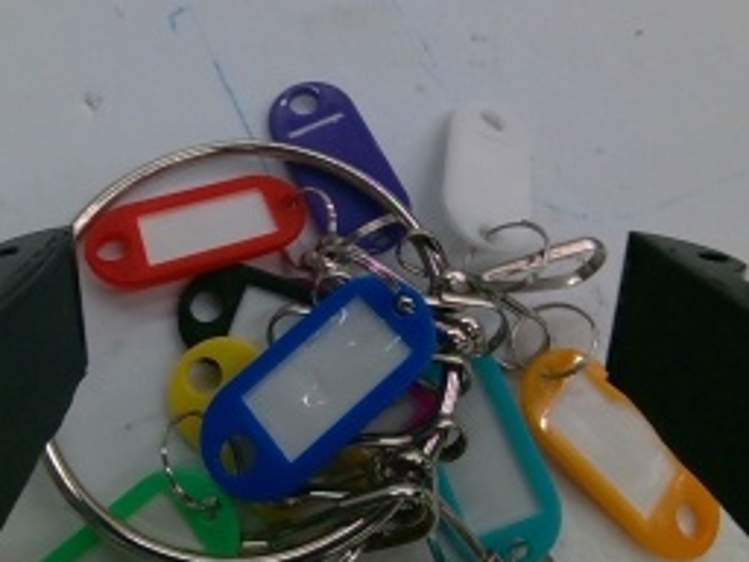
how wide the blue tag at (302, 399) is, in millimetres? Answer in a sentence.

The breadth of the blue tag at (302, 399) is about 21 millimetres.

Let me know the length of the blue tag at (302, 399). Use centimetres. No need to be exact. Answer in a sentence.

The longest measurement of the blue tag at (302, 399) is around 5 centimetres.

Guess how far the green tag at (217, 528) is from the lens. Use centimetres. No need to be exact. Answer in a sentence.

In this image, the depth of the green tag at (217, 528) is roughly 11 centimetres.

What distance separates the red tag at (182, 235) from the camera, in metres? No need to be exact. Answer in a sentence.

The range from the camera to the red tag at (182, 235) is 0.14 metres.

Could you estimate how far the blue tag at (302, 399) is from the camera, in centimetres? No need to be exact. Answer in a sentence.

From where the picture was taken, the blue tag at (302, 399) is about 11 centimetres away.

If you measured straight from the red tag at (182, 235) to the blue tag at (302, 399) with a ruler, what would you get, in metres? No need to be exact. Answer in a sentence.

As the crow flies, the red tag at (182, 235) to the blue tag at (302, 399) is 0.05 metres.

